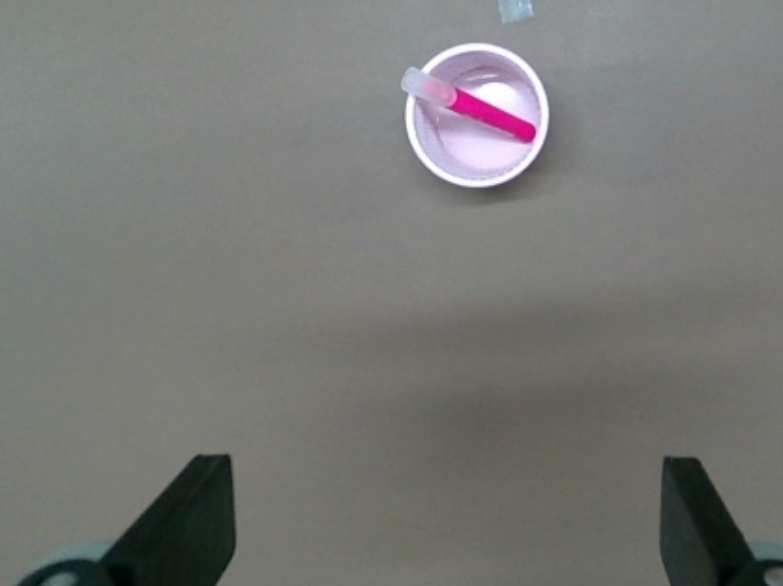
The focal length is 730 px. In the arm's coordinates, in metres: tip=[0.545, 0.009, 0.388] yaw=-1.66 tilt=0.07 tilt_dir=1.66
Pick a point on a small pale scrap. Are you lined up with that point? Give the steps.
Small pale scrap: pixel (514, 0)
Where the gripper would land: (517, 230)
Gap right in the image: about 0.000 m
Gap up in the image: about 0.170 m
Image right, in the arm's axes = (cos(yaw), sin(yaw)) = (cos(-1.66), sin(-1.66)) = (-0.089, -0.996)
Image up, in the arm's axes = (-sin(yaw), cos(yaw)) = (0.996, -0.089)
Move = gap right * image right + gap up * image up = 0.000 * (-0.089, -0.996) + 0.170 * (0.996, -0.089) = (0.169, -0.015) m
Target = tip + move = (0.545, 0.009) + (0.169, -0.015) = (0.714, -0.006) m
Length of the move = sqrt(0.169^2 + (-0.015)^2) = 0.170 m
Lined up (within 0.02 m)? 0.170 >= 0.02, so no
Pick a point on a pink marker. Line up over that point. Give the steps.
Pink marker: pixel (471, 107)
Where the gripper would land: (517, 230)
Gap right in the image: about -0.026 m
Gap up in the image: about 0.090 m
Image right, in the arm's axes = (cos(yaw), sin(yaw)) = (cos(-1.66), sin(-1.66)) = (-0.089, -0.996)
Image up, in the arm's axes = (-sin(yaw), cos(yaw)) = (0.996, -0.089)
Move = gap right * image right + gap up * image up = -0.026 * (-0.089, -0.996) + 0.090 * (0.996, -0.089) = (0.092, 0.018) m
Target = tip + move = (0.545, 0.009) + (0.092, 0.018) = (0.637, 0.027) m
Length of the move = sqrt(0.092^2 + 0.018^2) = 0.094 m
Lined up to begin with (within 0.02 m)? 0.094 >= 0.02, so no
